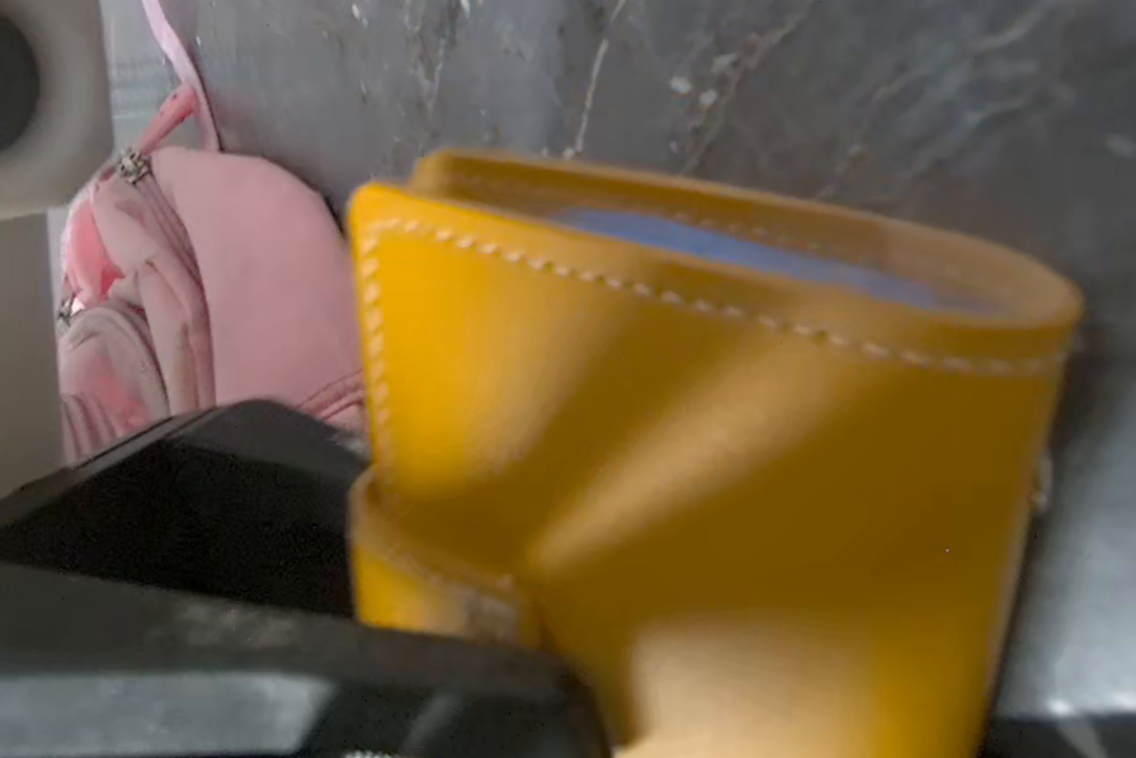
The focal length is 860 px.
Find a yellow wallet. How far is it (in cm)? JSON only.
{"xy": [712, 401], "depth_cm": 7.9}
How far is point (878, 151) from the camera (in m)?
0.088
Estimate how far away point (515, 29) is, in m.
0.138
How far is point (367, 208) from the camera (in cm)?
9.4
